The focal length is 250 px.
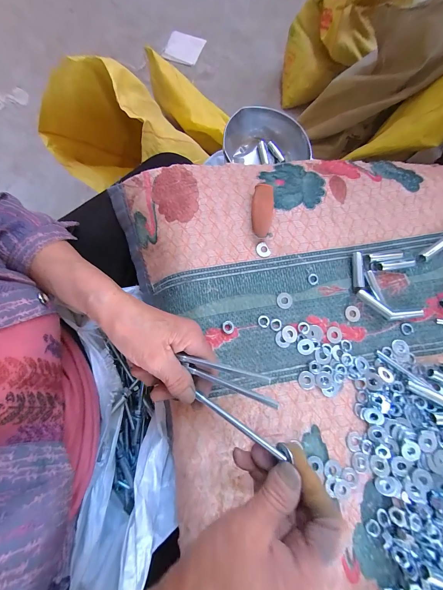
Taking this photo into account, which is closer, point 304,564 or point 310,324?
point 304,564

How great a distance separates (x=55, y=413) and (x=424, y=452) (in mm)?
371

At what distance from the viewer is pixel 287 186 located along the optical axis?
1.047 ft

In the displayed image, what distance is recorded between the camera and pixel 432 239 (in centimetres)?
31.8

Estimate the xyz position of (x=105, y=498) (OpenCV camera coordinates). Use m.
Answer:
(-0.147, 0.249, 0.340)

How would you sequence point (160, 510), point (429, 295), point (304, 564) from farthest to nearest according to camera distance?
point (160, 510) > point (429, 295) > point (304, 564)

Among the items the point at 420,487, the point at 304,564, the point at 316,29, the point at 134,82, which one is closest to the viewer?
the point at 304,564

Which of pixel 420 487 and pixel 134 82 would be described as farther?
pixel 134 82

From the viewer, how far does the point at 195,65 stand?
79.9cm

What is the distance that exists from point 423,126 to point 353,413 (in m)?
0.58

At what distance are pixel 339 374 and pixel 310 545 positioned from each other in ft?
0.50

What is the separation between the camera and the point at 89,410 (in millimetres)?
314

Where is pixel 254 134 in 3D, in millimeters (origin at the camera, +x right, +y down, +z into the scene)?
(55, -277, 389)

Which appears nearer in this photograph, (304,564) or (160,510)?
(304,564)

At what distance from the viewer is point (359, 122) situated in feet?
2.02

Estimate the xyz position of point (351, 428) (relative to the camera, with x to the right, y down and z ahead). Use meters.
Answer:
(0.139, 0.140, 0.297)

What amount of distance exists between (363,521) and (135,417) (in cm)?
29.3

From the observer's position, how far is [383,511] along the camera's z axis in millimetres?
290

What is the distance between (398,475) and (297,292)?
0.21 m

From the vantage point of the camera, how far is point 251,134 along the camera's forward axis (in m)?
0.39

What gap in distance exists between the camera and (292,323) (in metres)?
0.30

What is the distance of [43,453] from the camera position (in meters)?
0.22

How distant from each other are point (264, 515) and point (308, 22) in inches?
46.59
